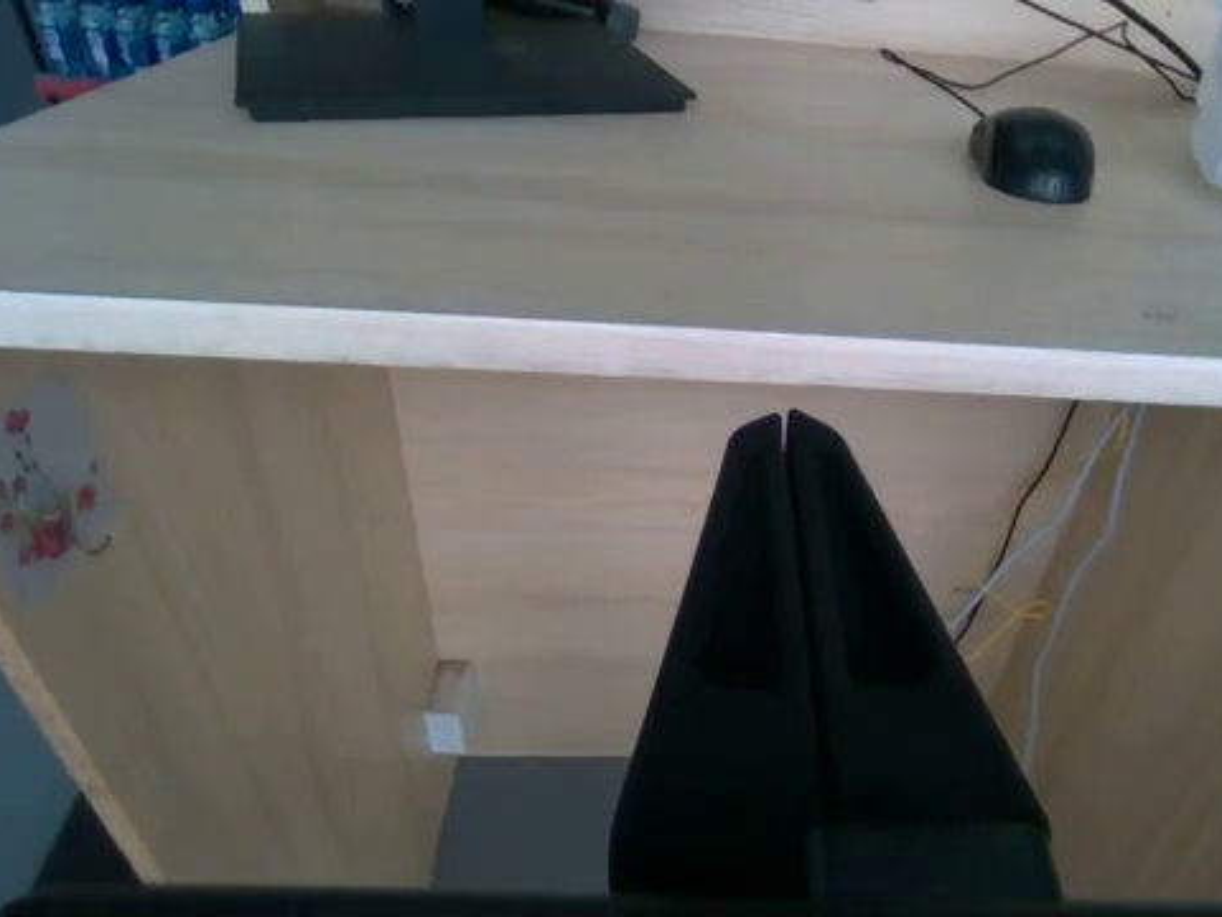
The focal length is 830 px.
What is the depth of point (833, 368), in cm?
25.3
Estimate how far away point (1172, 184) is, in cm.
40.3
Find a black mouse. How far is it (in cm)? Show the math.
Pixel: (1027, 141)
Edge pixels: (971, 155), (1093, 155)
Span in pixels = 1093 - 971 = 122 px
Real span ~ 5.5 cm
Depth = focal length * real span / span in pixels = 830 * 5.5 / 122 = 37.4 cm
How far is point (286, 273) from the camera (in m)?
0.270
